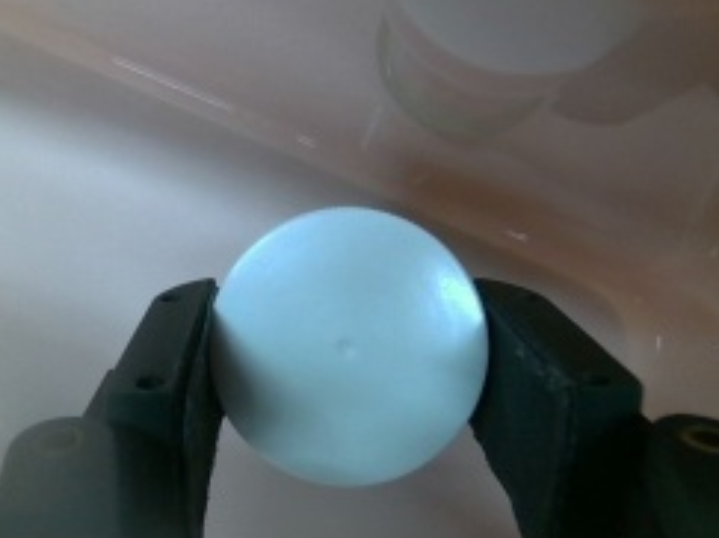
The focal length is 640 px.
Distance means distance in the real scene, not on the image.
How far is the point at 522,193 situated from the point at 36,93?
0.118 meters

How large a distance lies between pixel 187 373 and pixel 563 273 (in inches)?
4.19

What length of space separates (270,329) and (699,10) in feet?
0.421

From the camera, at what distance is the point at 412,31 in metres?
0.151

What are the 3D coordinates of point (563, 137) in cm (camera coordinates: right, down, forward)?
(4.6, -3.0, 15.5)

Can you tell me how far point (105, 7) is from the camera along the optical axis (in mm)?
146

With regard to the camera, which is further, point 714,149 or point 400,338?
point 714,149

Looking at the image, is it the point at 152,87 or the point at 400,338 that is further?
the point at 152,87

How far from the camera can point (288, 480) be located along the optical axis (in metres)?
0.155

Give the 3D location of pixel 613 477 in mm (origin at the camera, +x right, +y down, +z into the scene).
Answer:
(30, 25, 79)

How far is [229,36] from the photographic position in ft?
0.486

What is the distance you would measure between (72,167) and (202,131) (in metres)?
0.033

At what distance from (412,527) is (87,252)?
0.343 ft

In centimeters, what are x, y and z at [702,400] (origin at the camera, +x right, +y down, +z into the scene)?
(7.9, 3.1, 15.8)

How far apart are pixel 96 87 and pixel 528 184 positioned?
0.105m

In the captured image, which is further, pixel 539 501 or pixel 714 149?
pixel 714 149

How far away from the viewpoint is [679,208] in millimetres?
158

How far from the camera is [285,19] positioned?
0.148m

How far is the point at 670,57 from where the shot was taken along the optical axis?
156 millimetres

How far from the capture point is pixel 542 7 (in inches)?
6.05

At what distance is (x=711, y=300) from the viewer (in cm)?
16.0
